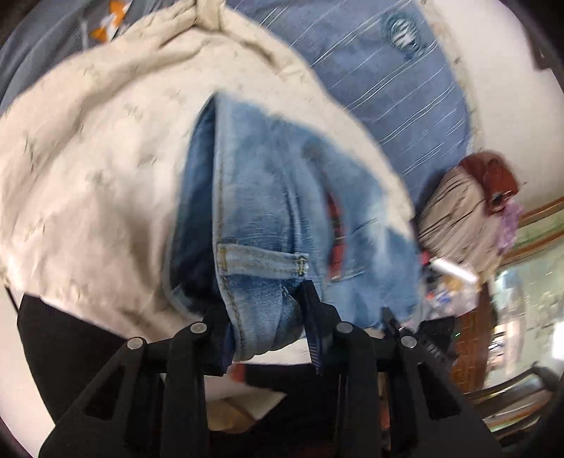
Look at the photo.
[request] In terms of distance to the camera, which is greater: the blue striped pillow seen at <381, 88> or the cream bedspread seen at <99, 169>?
[reply] the blue striped pillow
[request] In the actual world, the cream bedspread seen at <99, 169> is how far from the blue striped pillow seen at <381, 88> (cm)? No need to be exact.
[reply] 55 cm
[request] What's the length of the vector from the surface at <265, 336> to the surface at <102, 308> (cm)? No need to be exact.
[reply] 10 cm
[request] The surface at <254, 67> and the surface at <168, 167>: which is further from the camera?
[reply] the surface at <254, 67>
[request] How far from the camera would you say the surface at <406, 129> is (cm)? No need to be exact.
[reply] 46 cm
[request] Which one is more in the foreground, the surface at <265, 336> or the surface at <191, 286>?
[reply] the surface at <265, 336>
[request] What's the 3D distance the surface at <191, 286> to the surface at <406, 129> (cm)? No need to be exact.
[reply] 61 cm
[request] Tell me the distance from the viewpoint to the surface at <115, 316>. I need it in cm. No need to be exact.
[reply] 10 cm
